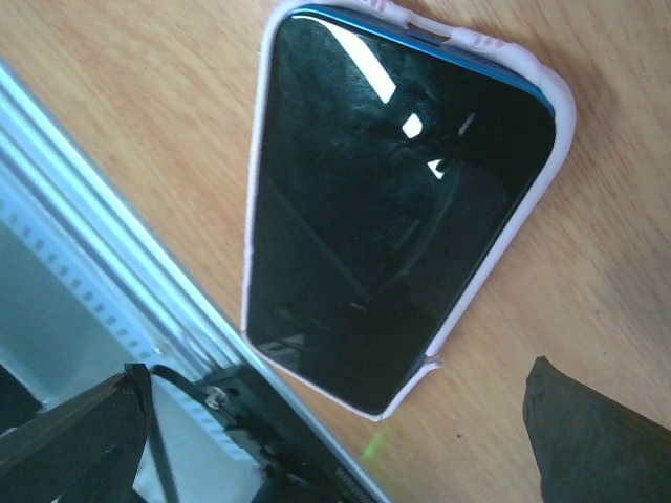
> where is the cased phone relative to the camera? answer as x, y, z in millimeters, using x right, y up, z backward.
(19, 26, -95)
